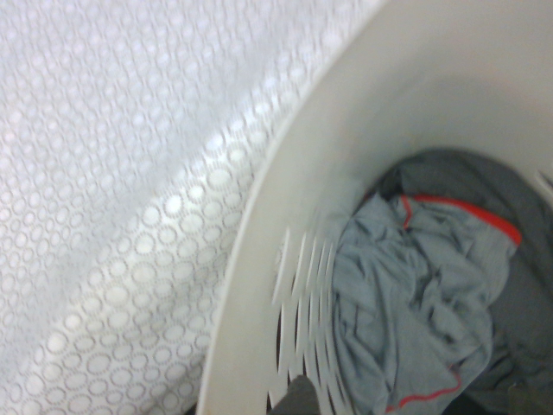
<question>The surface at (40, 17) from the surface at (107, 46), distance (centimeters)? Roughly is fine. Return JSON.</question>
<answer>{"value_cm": 7}</answer>
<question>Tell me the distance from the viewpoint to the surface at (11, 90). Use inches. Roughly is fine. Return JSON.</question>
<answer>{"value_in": 18}</answer>
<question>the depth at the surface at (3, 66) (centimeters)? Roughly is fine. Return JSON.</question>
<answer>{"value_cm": 46}</answer>
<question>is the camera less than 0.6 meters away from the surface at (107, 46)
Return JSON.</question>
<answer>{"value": true}</answer>
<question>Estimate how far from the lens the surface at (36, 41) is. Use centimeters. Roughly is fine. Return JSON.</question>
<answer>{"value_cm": 46}</answer>
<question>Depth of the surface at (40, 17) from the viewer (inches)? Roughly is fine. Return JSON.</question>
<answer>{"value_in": 18}</answer>
